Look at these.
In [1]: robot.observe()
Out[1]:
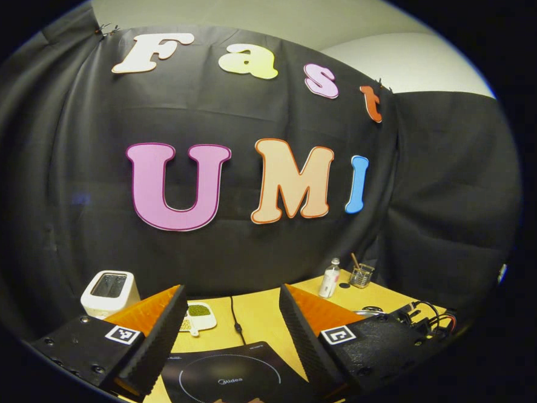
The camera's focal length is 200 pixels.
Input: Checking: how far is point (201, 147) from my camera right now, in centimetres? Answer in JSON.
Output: {"value_cm": 52.5}
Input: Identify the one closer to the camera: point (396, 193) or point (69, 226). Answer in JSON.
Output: {"value": "point (69, 226)"}
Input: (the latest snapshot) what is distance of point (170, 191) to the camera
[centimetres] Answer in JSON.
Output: {"value_cm": 52.1}
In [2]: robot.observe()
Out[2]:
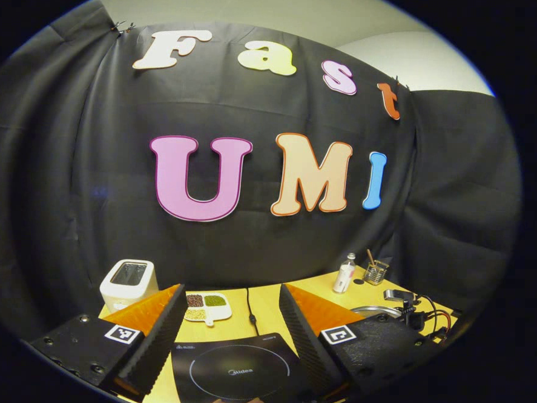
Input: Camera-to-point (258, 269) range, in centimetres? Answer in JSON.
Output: {"value_cm": 68.8}
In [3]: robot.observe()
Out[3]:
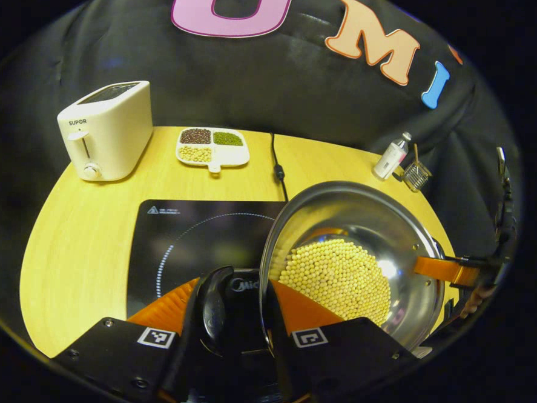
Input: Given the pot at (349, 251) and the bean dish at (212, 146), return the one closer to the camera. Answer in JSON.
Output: {"value": "pot"}
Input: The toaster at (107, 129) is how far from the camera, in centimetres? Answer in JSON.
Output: {"value_cm": 18.3}
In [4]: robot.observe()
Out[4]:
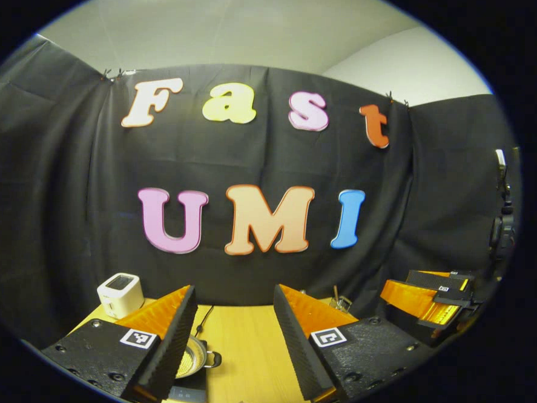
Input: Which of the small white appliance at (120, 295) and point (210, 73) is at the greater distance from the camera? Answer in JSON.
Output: {"value": "point (210, 73)"}
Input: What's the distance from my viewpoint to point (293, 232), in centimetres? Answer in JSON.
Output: {"value_cm": 77.0}
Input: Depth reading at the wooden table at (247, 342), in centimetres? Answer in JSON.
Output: {"value_cm": 52.1}
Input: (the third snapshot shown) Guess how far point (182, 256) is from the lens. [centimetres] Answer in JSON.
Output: {"value_cm": 18.3}
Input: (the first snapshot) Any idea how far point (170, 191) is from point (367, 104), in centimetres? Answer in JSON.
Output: {"value_cm": 105.1}
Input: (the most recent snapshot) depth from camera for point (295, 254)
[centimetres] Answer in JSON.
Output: {"value_cm": 79.1}
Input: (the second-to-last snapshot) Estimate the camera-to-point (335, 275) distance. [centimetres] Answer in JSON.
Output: {"value_cm": 21.0}
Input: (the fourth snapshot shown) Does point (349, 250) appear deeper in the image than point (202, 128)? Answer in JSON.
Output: {"value": true}
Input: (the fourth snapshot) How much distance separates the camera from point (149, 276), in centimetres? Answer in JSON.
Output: {"value_cm": 71.2}
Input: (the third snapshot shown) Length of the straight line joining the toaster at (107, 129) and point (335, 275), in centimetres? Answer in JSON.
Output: {"value_cm": 37.2}
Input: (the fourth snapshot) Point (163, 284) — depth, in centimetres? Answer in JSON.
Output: {"value_cm": 72.9}
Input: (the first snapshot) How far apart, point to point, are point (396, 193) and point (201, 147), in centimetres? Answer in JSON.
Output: {"value_cm": 104.8}
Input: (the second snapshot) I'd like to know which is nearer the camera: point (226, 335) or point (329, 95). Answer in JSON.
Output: {"value": "point (226, 335)"}
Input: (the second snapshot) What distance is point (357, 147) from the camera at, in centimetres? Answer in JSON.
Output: {"value_cm": 72.3}
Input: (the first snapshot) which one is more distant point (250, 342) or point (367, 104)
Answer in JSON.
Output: {"value": "point (367, 104)"}
